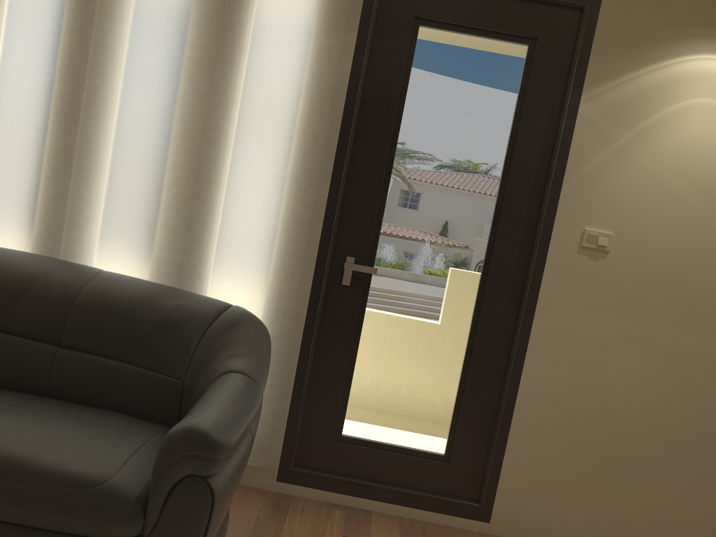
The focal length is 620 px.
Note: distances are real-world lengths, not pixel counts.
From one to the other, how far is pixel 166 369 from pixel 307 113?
1.24 metres

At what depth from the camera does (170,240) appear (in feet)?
9.18

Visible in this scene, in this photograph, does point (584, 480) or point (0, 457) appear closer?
point (0, 457)

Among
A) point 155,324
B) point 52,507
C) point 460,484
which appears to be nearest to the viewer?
point 52,507

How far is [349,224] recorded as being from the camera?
9.20ft

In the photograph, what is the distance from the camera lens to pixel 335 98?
272 cm

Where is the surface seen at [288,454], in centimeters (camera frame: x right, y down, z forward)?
(-32, 87, 288)

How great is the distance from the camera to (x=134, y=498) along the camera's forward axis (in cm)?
184

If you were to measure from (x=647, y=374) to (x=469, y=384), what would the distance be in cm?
79

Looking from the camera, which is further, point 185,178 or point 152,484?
point 185,178

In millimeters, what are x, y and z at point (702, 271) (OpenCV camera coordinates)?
(1524, 14, 2744)

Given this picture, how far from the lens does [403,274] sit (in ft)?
9.34

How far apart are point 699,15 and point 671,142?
1.78 ft

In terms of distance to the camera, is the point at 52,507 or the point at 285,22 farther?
the point at 285,22

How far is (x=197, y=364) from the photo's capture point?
2.42 m

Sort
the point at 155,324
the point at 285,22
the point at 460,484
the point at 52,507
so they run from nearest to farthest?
1. the point at 52,507
2. the point at 155,324
3. the point at 285,22
4. the point at 460,484

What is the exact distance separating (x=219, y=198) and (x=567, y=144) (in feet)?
5.10

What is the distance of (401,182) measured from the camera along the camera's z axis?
9.23ft

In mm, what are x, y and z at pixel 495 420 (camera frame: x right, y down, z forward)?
(632, 700, 2854)

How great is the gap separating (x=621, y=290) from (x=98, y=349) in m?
2.22

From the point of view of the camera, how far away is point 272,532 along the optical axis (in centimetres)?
254

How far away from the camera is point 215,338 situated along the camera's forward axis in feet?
8.12

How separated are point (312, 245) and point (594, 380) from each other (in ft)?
4.62
